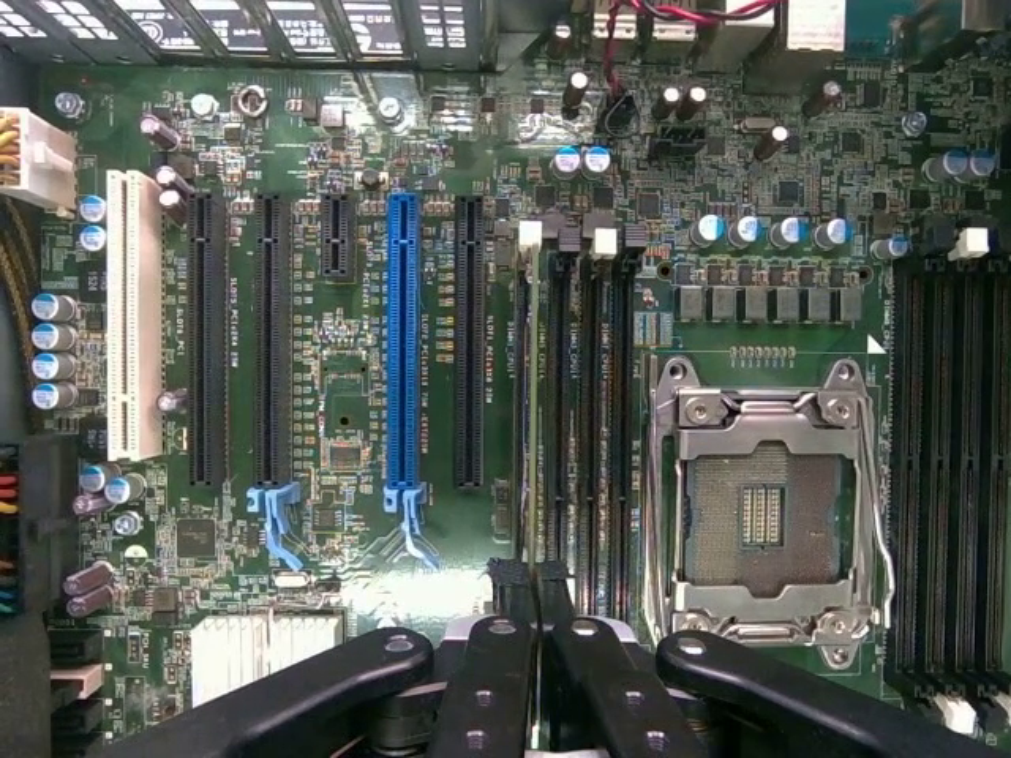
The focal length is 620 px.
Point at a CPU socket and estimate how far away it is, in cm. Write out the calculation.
Location: (763, 528)
Edge pixels: (766, 643), (771, 389)
Span in pixels = sqrt((771 - 766)^2 + (643 - 389)^2) = 254 px
Actual span: about 8.3 cm
Depth = focal length * actual span / span in pixels = 620 * 8.3 / 254 = 20.3 cm
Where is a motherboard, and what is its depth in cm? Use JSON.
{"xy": [451, 322], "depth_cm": 20.0}
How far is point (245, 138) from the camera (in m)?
0.197
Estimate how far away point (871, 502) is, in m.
0.203
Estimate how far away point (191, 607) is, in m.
0.199
